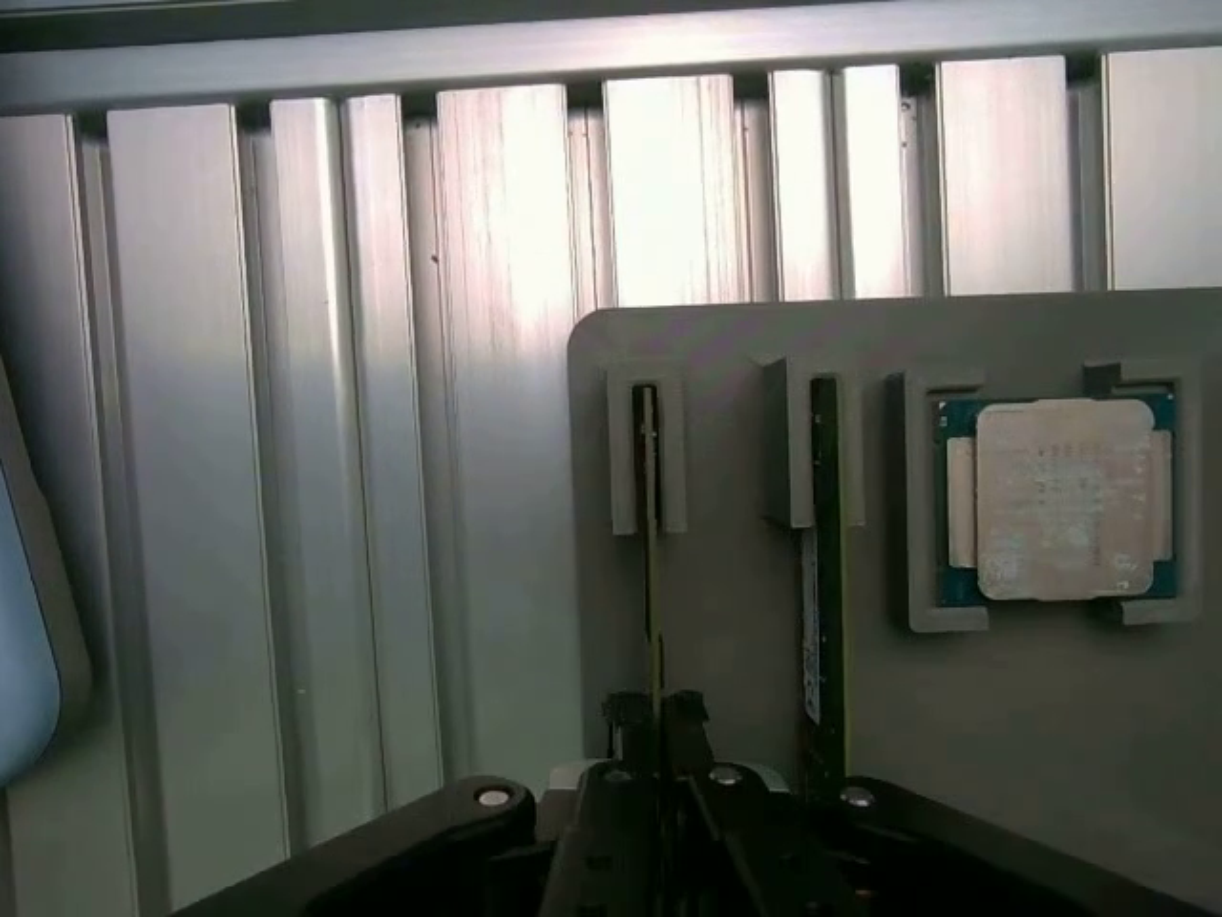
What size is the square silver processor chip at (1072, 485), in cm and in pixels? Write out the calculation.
Real size ≈ 4.3 cm
Edge pixels: (1072, 400), (1072, 598)
Apparent size = 598 - 400 = 198 px
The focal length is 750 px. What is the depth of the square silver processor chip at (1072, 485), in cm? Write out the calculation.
Distance from the camera = focal length * real size / apparent size = 750 * 4.3 / 198 = 16.3 cm
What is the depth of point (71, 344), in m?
0.181
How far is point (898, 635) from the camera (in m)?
0.174
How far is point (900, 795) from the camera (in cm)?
9.9
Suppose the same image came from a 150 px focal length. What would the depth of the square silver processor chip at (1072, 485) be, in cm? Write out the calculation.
Distance from the camera = focal length * real size / apparent size = 150 * 4.3 / 198 = 3.3 cm
